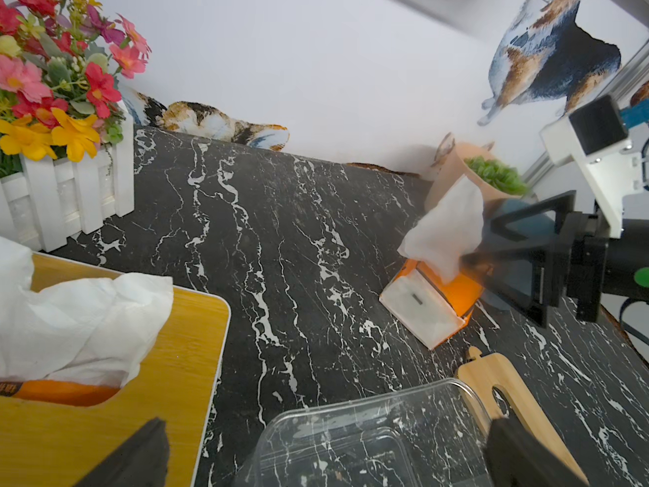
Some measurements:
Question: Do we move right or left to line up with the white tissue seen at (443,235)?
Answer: right

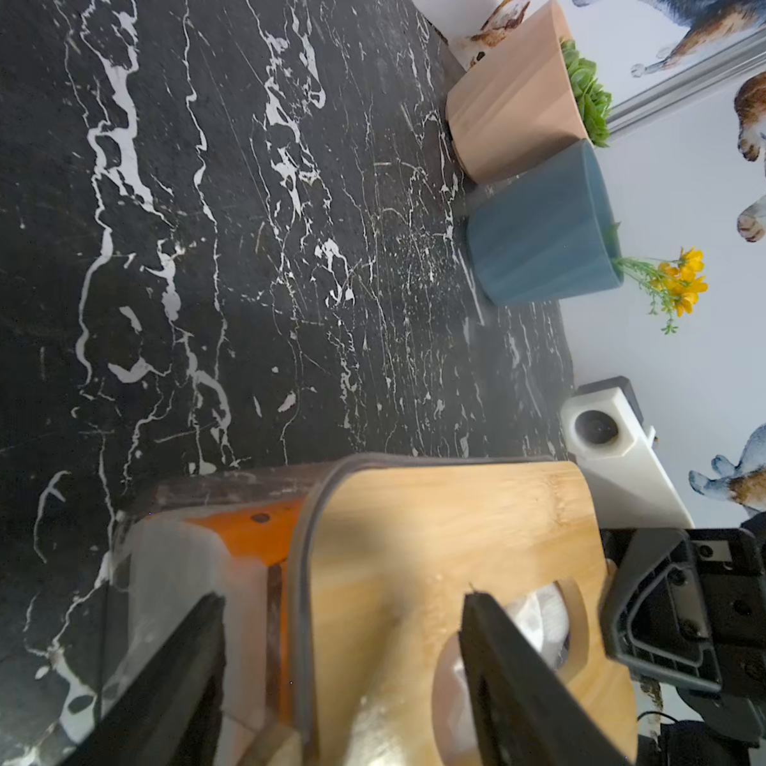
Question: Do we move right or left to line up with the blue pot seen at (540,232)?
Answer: right

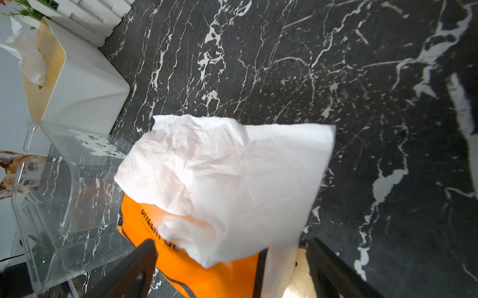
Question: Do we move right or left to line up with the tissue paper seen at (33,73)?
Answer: left

